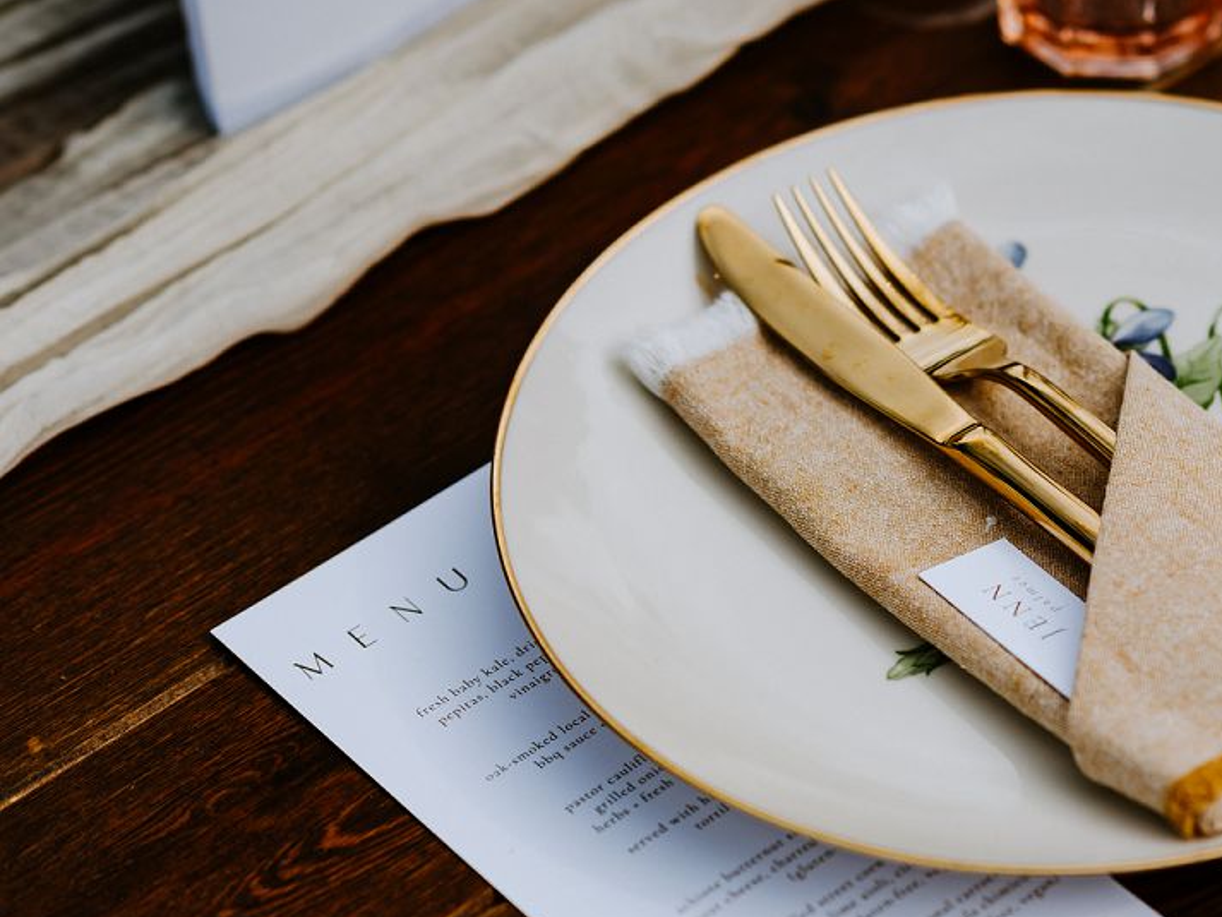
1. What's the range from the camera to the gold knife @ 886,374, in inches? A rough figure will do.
29 inches
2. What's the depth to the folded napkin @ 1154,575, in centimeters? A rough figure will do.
68 centimeters
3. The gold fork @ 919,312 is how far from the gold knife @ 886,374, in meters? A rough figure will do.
0.03 meters
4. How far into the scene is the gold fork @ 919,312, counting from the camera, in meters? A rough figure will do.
0.76 meters
